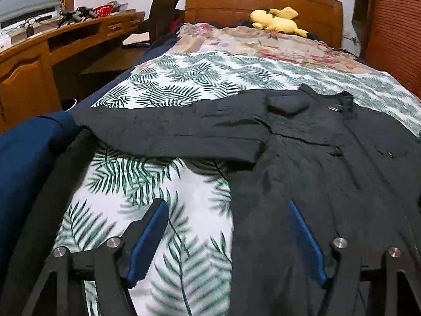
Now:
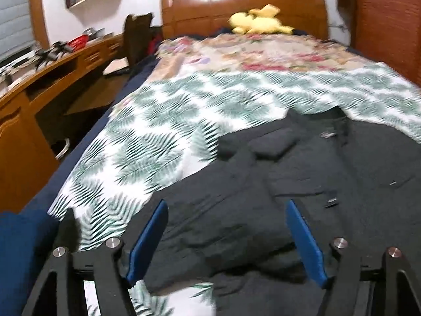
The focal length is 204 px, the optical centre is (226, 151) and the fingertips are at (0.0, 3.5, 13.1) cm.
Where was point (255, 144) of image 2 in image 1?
[271, 100]
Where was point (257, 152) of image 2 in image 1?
[272, 106]
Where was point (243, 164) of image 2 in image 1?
[259, 110]
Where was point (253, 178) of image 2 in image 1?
[267, 121]
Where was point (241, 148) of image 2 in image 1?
[259, 101]
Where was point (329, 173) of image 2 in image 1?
[334, 133]
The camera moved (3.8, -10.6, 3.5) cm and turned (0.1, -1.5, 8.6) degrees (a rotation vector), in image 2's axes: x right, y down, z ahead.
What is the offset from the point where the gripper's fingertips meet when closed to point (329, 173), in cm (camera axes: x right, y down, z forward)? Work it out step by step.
Same point in image 1: (334, 133)
Lens distortion: too large to triangulate
Estimated depth ≈ 31.3 cm
Right of the camera ≈ 17.5 cm
Down from the camera ≈ 3.9 cm
From the fingertips = (right, down, depth) - fingertips = (17.5, 3.9, 31.3) - (0.0, 3.5, 13.1) = (17.5, 0.4, 18.2) cm
Between the fingers? no
